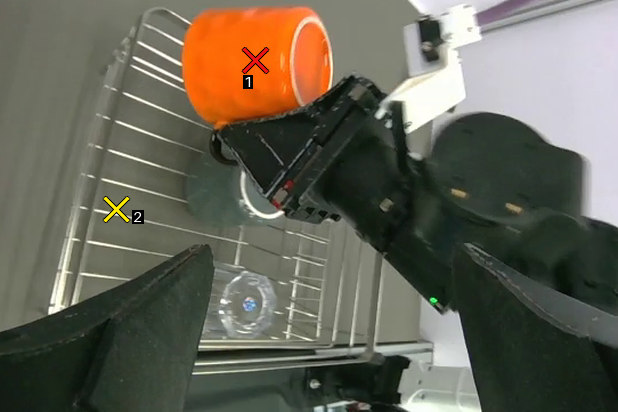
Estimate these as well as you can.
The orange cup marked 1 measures 10.9 cm across.
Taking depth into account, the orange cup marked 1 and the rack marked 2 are 24.8 cm apart.
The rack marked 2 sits 44.9 cm from the camera.
